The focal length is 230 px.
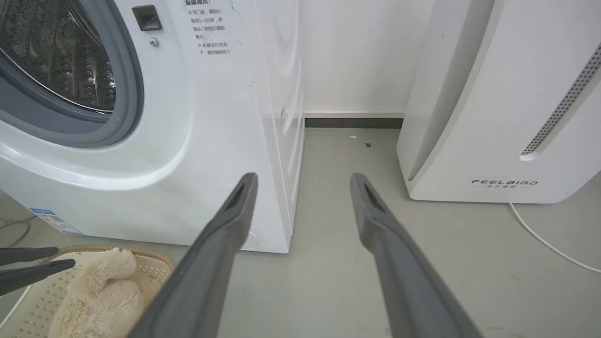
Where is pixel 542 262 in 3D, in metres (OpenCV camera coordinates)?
(0.537, 0.208, 0.496)

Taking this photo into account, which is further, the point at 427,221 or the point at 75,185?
the point at 427,221

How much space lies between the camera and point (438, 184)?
0.562 meters

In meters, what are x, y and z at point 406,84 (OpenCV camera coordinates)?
(0.334, -0.268, 0.729)

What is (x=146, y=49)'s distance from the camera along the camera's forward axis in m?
0.242

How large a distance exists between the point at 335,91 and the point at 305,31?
20.8cm

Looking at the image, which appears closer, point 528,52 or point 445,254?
point 528,52

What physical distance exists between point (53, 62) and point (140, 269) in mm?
436

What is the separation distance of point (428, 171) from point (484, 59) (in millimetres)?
257

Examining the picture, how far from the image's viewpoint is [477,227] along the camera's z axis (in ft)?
1.864

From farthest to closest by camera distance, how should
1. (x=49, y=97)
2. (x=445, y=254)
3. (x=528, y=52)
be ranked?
1. (x=445, y=254)
2. (x=49, y=97)
3. (x=528, y=52)

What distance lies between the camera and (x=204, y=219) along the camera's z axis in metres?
0.445

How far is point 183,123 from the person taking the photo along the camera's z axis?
1.004 ft

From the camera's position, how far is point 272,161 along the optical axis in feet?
1.075

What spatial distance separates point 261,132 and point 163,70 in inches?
5.01

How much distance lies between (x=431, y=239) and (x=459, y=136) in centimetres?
25.7

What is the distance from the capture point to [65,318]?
0.973ft

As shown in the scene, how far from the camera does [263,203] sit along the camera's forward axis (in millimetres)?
387

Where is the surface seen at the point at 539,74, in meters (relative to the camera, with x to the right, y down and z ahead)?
(0.367, -0.145, 0.341)

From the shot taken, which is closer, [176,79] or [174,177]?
[176,79]

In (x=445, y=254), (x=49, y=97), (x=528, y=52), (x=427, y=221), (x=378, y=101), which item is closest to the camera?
(x=528, y=52)

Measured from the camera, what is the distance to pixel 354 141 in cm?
82.9

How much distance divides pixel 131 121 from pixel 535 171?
76.7 cm
